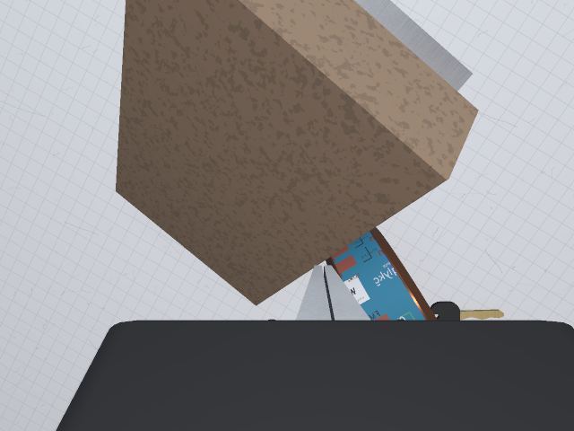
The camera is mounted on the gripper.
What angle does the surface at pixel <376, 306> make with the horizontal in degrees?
20
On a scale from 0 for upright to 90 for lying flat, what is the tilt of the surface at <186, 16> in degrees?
44
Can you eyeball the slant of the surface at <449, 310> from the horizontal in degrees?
0
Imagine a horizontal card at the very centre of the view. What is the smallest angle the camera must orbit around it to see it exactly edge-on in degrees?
80
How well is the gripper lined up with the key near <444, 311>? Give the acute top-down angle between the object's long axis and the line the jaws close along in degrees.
3
